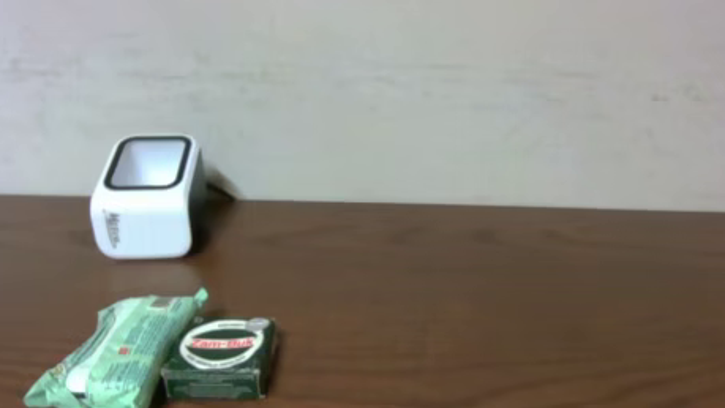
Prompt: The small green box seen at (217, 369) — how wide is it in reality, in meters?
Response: ~0.064m

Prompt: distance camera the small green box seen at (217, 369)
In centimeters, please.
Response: ~32.2cm

